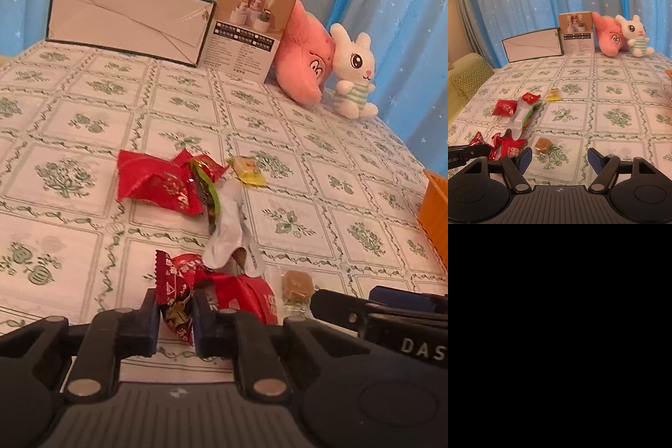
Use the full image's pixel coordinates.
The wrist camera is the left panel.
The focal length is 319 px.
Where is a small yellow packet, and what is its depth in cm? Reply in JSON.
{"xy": [248, 170], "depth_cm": 30.0}
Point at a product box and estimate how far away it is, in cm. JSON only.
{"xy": [250, 32], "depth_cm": 47.6}
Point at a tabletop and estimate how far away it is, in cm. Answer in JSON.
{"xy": [16, 189], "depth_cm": 22.2}
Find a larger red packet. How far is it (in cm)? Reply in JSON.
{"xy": [158, 182], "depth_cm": 23.1}
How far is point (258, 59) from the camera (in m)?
0.51
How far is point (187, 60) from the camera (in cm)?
49.5
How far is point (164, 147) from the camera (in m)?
0.31
